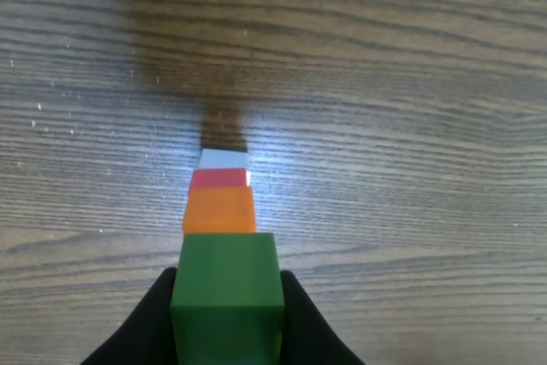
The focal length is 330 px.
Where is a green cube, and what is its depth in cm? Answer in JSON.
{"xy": [228, 292], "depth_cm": 7.8}
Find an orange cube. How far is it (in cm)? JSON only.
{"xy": [219, 213], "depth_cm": 11.6}
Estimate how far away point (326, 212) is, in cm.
20.3
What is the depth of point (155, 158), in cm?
18.7
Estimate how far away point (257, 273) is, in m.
0.08
